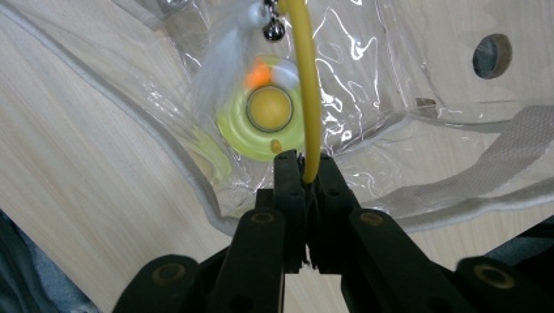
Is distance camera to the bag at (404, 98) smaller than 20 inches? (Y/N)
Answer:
Y
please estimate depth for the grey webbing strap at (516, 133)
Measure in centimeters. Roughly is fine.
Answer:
Roughly 14 centimeters
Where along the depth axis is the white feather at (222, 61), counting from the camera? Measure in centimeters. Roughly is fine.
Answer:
Roughly 26 centimeters
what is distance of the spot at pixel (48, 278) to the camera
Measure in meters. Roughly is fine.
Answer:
Roughly 0.31 meters
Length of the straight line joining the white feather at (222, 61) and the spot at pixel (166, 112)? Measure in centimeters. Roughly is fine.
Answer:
Roughly 7 centimeters
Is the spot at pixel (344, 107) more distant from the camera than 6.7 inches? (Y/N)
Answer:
Y
